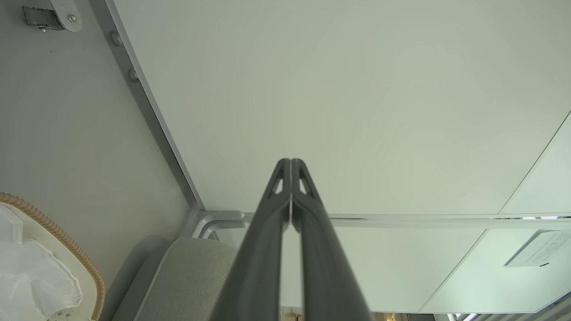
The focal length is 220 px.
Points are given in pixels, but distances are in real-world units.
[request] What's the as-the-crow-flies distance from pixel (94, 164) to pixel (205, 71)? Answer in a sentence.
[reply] The estimated distance from pixel (205, 71) to pixel (94, 164) is 13.6 inches.
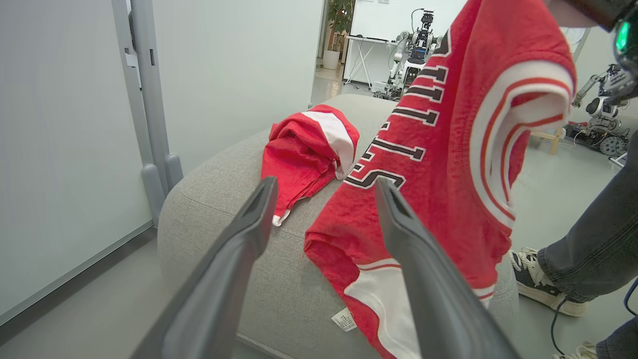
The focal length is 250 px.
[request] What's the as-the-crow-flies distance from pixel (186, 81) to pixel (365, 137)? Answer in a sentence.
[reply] The estimated distance from pixel (365, 137) to pixel (186, 81) is 19.0 inches.
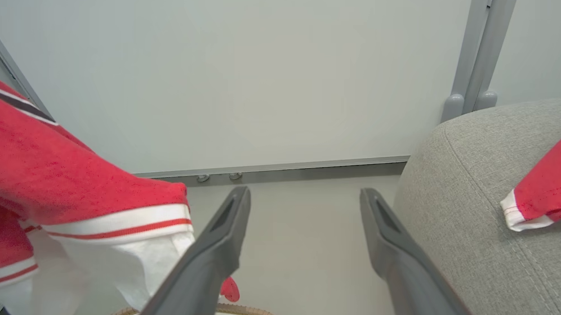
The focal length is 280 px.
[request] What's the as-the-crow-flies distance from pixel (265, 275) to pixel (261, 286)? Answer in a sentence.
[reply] The estimated distance from pixel (261, 286) to pixel (265, 275) is 0.9 inches.
